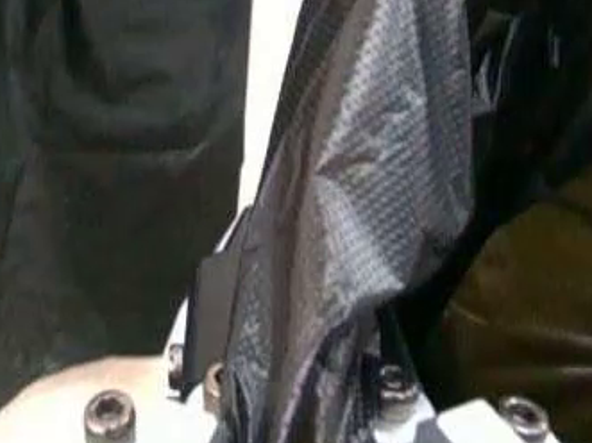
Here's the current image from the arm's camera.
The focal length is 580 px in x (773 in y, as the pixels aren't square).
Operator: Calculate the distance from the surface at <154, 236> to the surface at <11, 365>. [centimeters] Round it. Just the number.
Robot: 12
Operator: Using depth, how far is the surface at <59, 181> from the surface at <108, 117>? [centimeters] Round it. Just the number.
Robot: 5
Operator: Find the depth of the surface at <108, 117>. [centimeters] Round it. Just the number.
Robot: 39
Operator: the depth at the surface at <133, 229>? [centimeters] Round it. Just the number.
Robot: 42
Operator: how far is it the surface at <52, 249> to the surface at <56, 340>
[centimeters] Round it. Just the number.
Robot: 5
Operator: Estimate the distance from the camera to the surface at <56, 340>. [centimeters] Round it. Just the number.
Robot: 40
